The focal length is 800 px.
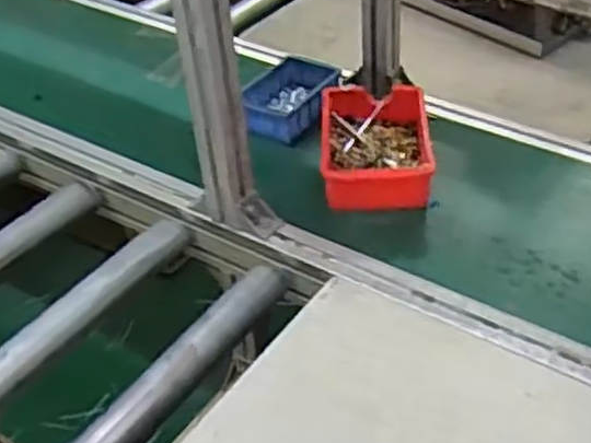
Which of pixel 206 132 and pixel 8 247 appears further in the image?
pixel 8 247

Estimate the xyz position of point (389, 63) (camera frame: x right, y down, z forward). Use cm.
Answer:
(13.1, -22.1, 111.9)

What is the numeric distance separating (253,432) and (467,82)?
0.652m

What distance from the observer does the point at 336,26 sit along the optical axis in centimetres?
133.4

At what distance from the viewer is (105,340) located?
1.754 metres

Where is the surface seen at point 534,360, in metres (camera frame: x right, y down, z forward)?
(0.233, 0.136, 0.764)

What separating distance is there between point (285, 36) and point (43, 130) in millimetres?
404

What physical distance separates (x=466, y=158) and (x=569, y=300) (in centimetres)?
31.0

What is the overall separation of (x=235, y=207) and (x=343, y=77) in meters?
0.326

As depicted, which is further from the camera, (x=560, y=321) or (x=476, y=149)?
(x=476, y=149)

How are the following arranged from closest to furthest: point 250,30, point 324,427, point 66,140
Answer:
point 324,427
point 66,140
point 250,30

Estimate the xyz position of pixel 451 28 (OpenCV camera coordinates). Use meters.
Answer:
(0.256, -0.317, 1.301)

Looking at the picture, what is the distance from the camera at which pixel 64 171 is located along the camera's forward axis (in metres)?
1.124

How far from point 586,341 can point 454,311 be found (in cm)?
13.8

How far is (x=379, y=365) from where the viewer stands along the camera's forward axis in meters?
0.778

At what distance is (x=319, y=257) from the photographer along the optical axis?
91.6 cm

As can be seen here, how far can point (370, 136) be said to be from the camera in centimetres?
104.8

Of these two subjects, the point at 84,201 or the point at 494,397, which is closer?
the point at 494,397

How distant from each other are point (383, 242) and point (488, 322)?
17.2 centimetres

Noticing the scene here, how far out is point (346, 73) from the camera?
117.3 centimetres

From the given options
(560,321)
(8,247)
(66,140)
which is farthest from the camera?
(66,140)

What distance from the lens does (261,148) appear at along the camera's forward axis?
1062 millimetres

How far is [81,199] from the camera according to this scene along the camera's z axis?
41.38 inches
